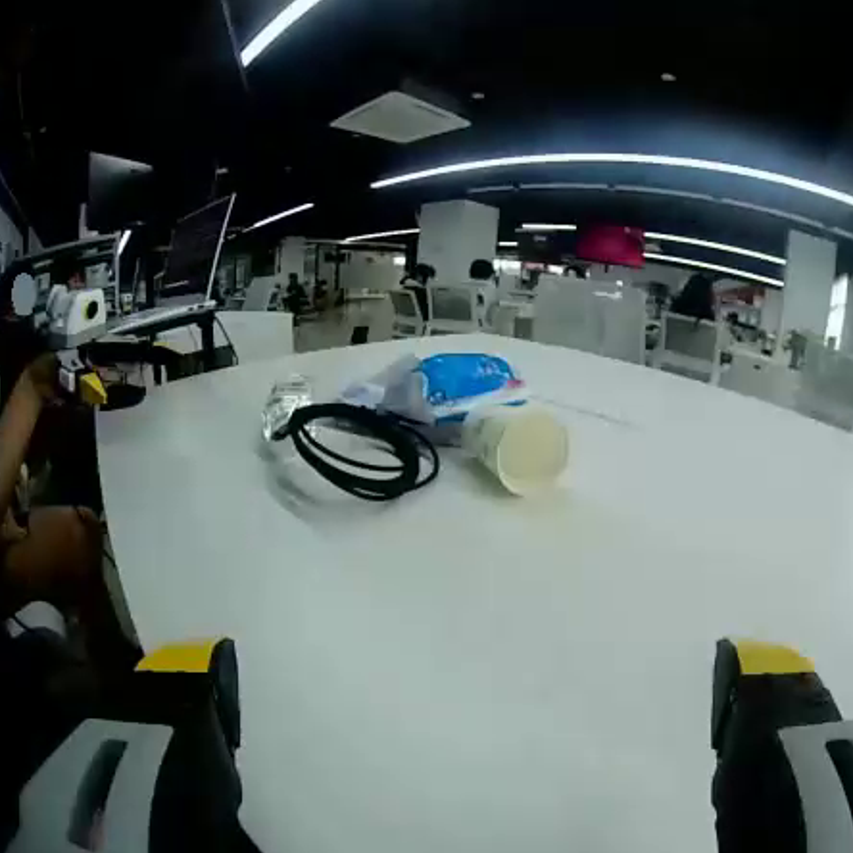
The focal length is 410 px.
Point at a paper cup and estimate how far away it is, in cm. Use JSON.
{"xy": [517, 442], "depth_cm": 32.5}
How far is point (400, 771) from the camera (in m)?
0.13
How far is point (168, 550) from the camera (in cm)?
23.0
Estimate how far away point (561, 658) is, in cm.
19.3
